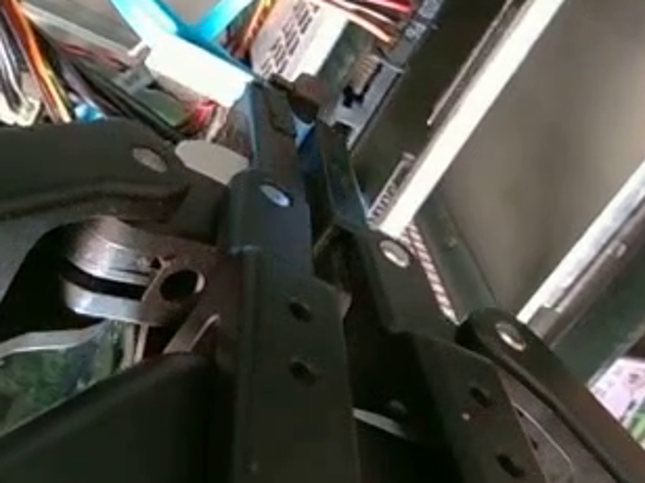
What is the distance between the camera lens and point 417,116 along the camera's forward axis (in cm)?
20.1

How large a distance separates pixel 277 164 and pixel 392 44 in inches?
2.45

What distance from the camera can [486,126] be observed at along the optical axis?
0.321 meters

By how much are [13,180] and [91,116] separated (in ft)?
0.679

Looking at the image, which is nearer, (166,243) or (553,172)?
(166,243)

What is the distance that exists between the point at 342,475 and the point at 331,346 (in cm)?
1.9

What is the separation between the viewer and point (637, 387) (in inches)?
18.11

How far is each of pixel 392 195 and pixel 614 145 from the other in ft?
0.254

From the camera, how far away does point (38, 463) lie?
0.067 meters

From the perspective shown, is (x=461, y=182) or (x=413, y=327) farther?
(x=461, y=182)

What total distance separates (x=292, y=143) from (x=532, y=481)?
7.5 centimetres

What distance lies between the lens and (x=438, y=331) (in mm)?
117

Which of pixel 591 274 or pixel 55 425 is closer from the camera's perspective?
pixel 55 425

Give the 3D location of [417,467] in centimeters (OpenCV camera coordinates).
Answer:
(1.0, 2.4, 9.1)

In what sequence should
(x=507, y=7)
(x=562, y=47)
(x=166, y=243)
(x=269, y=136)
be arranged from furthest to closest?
1. (x=562, y=47)
2. (x=507, y=7)
3. (x=269, y=136)
4. (x=166, y=243)

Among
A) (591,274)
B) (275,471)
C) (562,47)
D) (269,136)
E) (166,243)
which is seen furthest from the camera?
(562,47)

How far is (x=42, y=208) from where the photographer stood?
9.2 centimetres

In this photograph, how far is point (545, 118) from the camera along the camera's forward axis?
0.287 metres

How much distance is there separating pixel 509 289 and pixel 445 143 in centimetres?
8.2

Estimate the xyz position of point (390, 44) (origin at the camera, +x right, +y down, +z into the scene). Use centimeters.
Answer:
(1.5, -4.3, 18.3)

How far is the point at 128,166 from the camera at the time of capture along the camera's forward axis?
4.27 inches

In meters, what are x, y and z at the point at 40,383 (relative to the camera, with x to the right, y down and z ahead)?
(-0.141, 0.071, 0.404)

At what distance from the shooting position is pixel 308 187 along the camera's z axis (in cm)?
14.3
